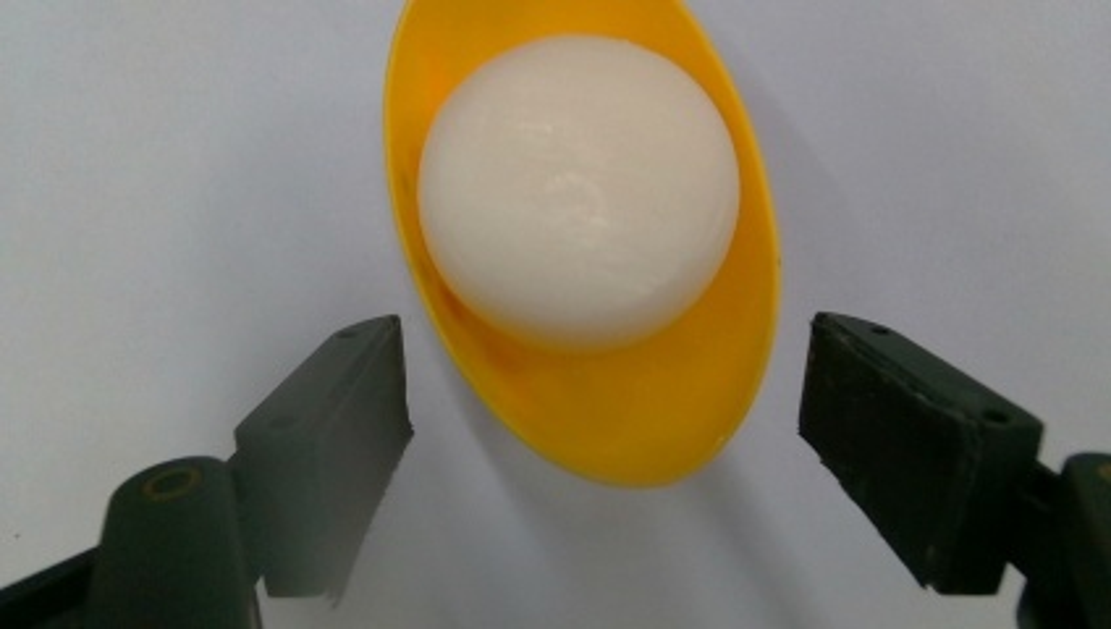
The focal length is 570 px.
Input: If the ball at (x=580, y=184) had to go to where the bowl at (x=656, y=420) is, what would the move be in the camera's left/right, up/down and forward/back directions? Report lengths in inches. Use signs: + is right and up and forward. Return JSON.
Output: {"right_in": 0.6, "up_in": -1.7, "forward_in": 0.5}
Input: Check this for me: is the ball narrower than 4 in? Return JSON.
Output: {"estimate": true}
